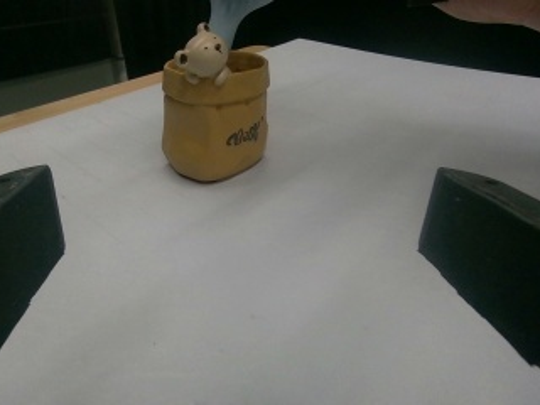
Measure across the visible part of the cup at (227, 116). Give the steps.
True span ≈ 7.4 cm
Edge pixels: (164, 116), (265, 116)
Span in pixels = 265 - 164 = 101 px
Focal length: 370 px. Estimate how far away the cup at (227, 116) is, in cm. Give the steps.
Depth = focal length × true span / span in pixels = 370 × 7.4 / 101 = 27.1 cm
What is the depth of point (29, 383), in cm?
15.2
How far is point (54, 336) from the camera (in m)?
0.170
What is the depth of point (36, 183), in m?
0.080
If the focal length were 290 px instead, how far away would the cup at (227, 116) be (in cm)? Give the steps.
Depth = focal length × true span / span in pixels = 290 × 7.4 / 101 = 21.2 cm
